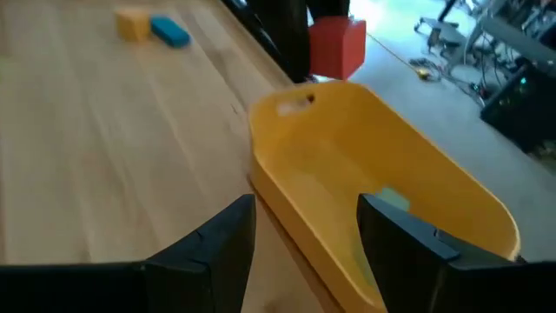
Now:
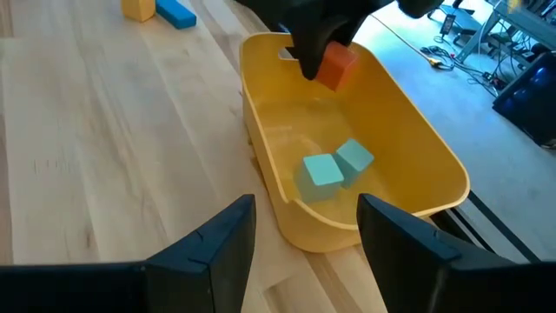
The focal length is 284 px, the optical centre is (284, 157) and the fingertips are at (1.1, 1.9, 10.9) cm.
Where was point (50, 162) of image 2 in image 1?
[48, 185]
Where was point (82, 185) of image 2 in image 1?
[78, 206]
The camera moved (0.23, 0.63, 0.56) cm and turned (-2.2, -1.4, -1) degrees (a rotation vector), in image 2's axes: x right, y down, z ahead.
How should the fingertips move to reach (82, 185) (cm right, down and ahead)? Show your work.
In image 1: (78, 206)
Lens distortion: small
Corrected for the turn = (78, 206) rotated by (2.2, 1.4, 1) degrees = (89, 191)
Shift in x = 89 - 82 = 7 px, too small to triangulate
Depth by eye ~ 22.0 cm
Right of the camera ~ -15.9 cm
Down from the camera ~ 2.2 cm
Offset = (right, down, depth) - fingertips = (-15.9, 2.2, 22.0) - (1.1, 1.9, 10.9) = (-17.0, 0.3, 11.1) cm
Between the fingers? no
